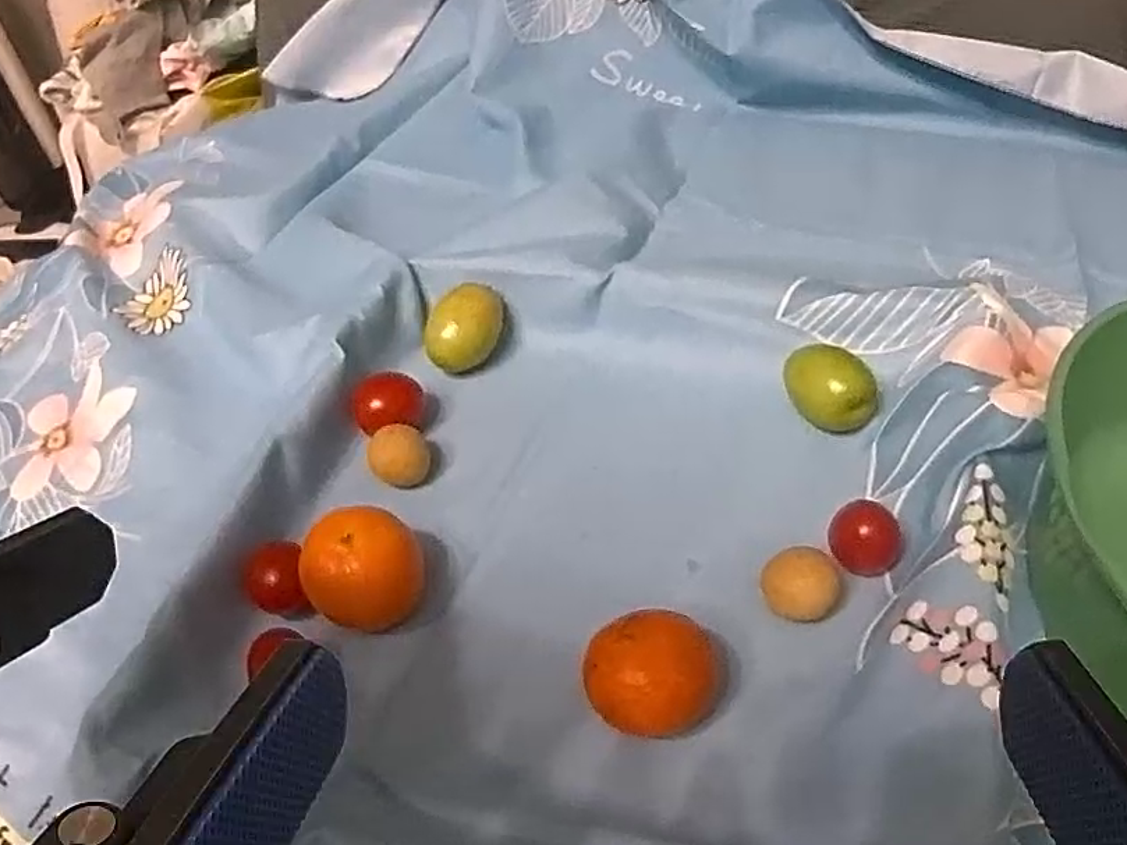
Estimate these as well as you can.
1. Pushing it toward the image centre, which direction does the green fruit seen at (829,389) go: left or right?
Left.
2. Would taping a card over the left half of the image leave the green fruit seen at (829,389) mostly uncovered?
Yes.
